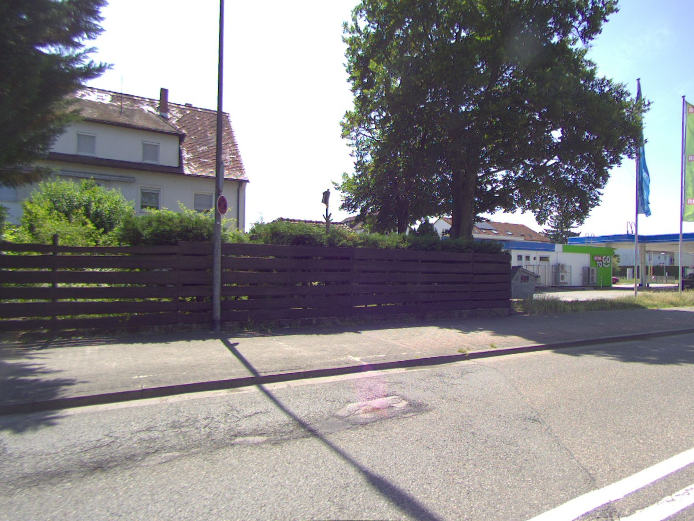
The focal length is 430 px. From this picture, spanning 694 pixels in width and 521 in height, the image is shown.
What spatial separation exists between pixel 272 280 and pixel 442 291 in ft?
16.7

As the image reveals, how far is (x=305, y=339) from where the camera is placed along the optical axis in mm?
8228

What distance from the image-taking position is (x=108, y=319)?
8.16m

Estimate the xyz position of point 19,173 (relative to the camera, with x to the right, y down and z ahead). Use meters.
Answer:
(-6.14, -1.57, 8.18)

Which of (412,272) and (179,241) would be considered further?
(412,272)

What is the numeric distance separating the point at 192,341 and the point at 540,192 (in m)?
19.0

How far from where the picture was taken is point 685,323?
11771mm

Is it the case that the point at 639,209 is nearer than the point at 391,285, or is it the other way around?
the point at 391,285

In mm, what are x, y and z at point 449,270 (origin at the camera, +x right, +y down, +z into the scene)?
(2959, 279, 12283)

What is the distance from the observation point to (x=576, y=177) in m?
18.3

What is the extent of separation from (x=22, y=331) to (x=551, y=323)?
1188 cm

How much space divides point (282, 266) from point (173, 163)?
19566 millimetres

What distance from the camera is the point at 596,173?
16413 millimetres

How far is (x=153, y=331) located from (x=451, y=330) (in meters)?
6.27

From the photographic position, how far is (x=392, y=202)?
2122cm

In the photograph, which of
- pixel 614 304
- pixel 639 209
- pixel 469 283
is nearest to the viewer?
pixel 469 283

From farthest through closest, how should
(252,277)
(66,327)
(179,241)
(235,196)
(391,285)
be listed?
(235,196), (391,285), (252,277), (179,241), (66,327)

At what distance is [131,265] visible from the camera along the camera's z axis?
8413 millimetres

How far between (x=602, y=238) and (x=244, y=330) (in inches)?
1706

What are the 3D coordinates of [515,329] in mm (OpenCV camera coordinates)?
(3936, 1559, 9891)

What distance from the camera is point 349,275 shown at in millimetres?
10675

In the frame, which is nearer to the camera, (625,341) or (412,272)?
(625,341)

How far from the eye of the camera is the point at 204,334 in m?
8.56
